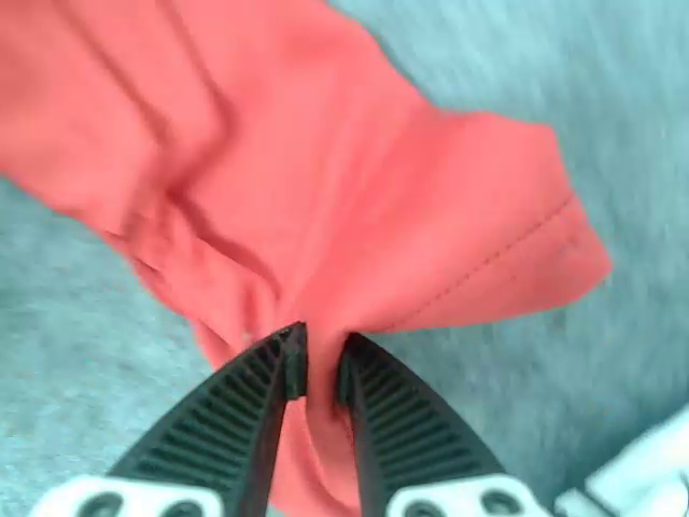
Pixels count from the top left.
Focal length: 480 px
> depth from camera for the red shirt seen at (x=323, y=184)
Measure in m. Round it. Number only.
0.19
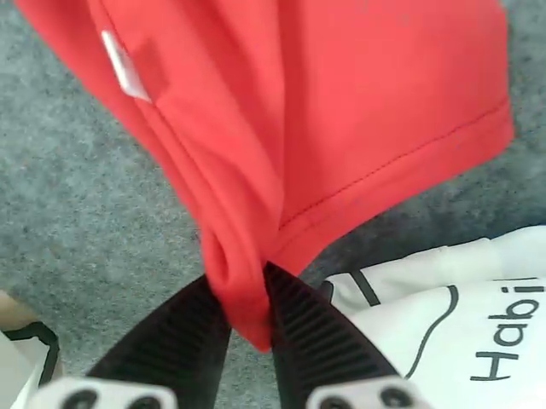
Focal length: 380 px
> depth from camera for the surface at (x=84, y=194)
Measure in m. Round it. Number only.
0.17
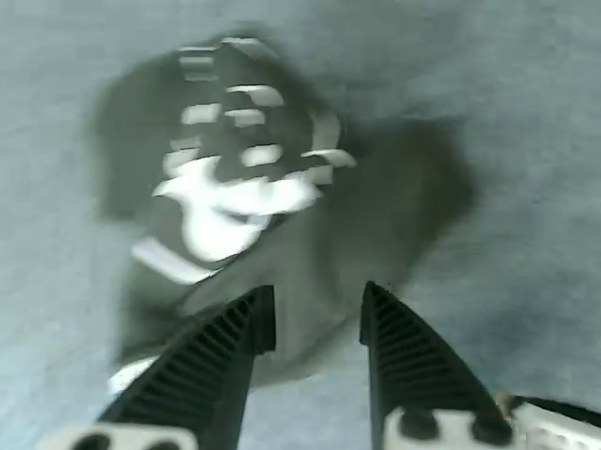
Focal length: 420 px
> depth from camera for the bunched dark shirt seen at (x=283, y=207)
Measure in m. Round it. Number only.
0.26
